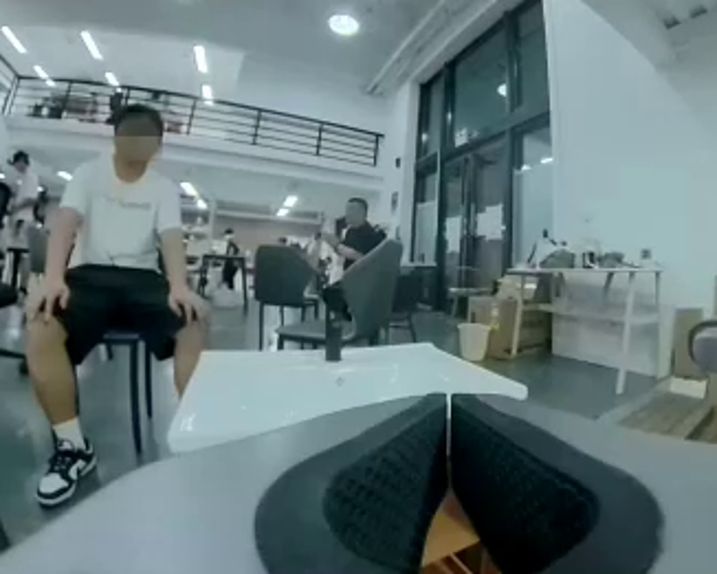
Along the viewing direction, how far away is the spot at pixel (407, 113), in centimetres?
571.0 cm, roughly.
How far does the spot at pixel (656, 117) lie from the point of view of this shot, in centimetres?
Somewhere near 160.4 cm.
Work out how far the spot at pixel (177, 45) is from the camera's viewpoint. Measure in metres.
Looks like 5.046 m.
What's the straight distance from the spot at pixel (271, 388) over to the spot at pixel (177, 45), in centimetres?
approx 715.0 cm
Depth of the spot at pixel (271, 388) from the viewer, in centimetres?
It's about 64.8 cm away.
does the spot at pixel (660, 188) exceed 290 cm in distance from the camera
no
